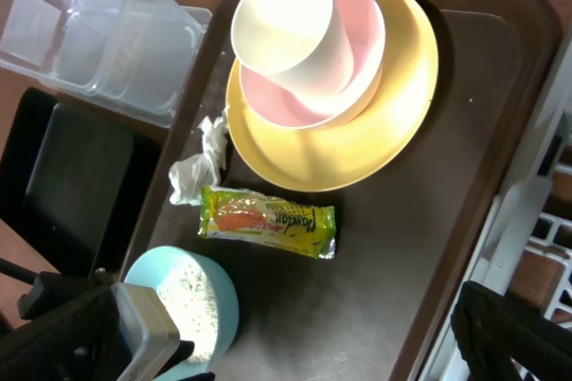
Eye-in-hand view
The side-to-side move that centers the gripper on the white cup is 0.5 cm right.
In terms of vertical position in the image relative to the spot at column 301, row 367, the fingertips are further up.
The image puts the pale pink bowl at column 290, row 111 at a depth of 29.3 cm.
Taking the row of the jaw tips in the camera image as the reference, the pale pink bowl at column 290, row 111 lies above it.
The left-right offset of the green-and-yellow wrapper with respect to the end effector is 3.2 cm left.
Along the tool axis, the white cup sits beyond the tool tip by 18.2 cm.
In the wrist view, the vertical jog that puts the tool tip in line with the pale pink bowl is 1.0 cm up.
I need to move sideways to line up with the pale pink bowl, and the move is 0.8 cm right.
